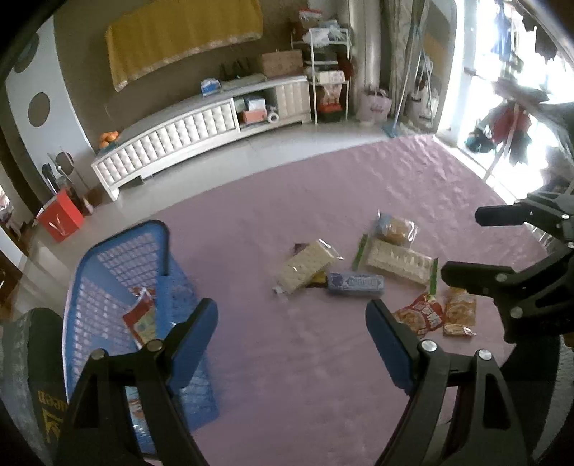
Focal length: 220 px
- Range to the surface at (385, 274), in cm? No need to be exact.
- About 30 cm
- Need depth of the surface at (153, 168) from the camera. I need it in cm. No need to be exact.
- About 130 cm
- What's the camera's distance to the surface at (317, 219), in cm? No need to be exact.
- About 37 cm
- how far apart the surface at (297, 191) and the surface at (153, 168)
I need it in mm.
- About 1394 mm
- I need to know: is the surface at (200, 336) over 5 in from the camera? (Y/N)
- N
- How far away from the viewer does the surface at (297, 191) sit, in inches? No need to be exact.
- About 17 in
